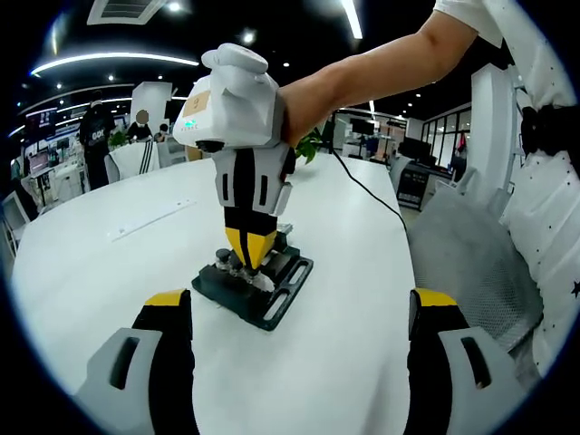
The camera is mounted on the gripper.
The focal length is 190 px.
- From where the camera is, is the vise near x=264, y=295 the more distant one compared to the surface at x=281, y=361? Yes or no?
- yes
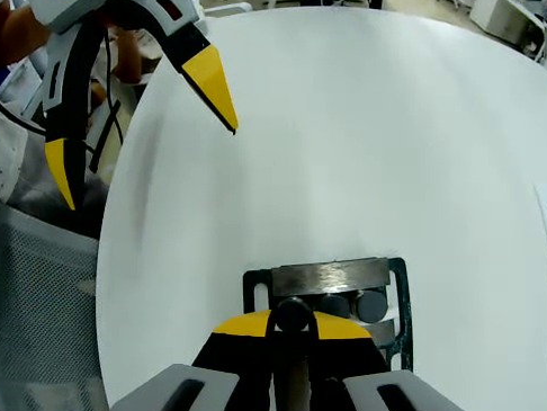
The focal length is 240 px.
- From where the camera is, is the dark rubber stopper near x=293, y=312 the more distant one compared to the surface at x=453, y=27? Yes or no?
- no
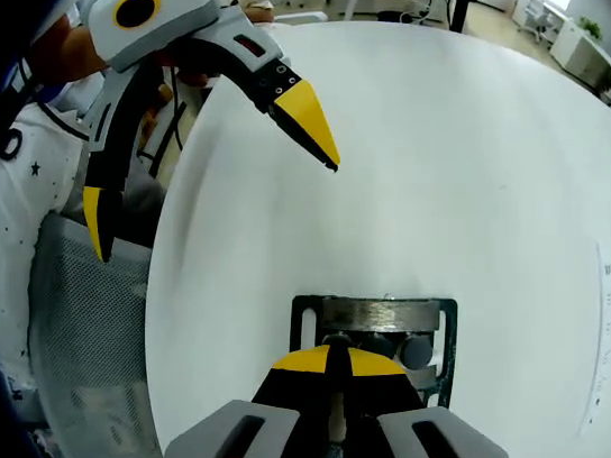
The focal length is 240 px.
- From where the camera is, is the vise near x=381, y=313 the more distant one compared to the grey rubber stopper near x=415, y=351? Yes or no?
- yes
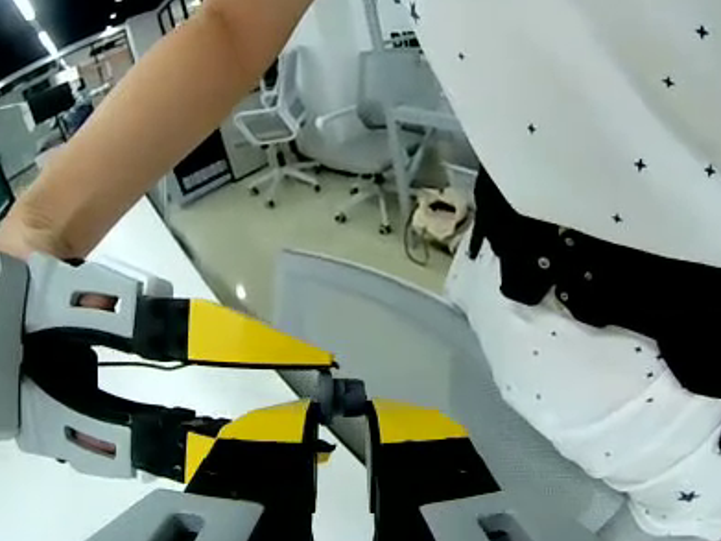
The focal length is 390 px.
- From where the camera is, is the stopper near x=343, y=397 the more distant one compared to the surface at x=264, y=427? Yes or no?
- yes
